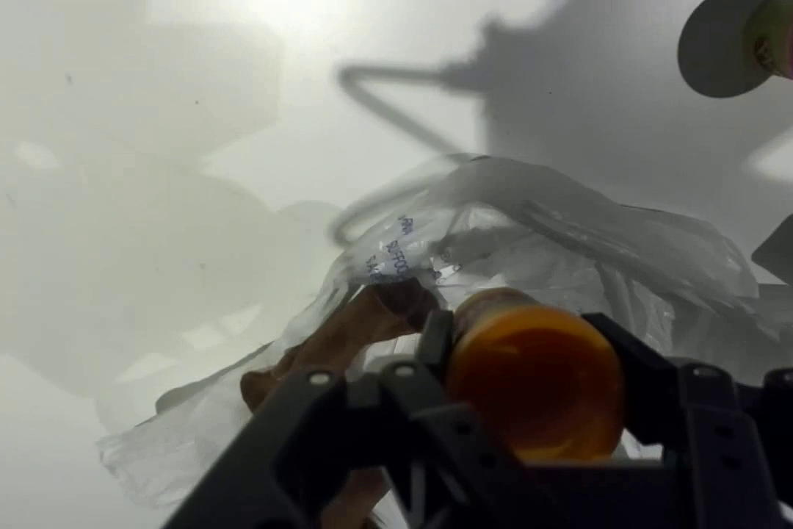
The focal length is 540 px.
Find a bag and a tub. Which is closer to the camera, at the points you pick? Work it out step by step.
Bag: at (497, 175), depth ≈ 25.2 cm
Tub: at (534, 375), depth ≈ 14.3 cm
Depths: 14.3 < 25.2
Closer to the camera: tub
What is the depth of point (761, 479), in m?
0.083
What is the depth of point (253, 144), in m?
0.292
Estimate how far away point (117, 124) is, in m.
0.289
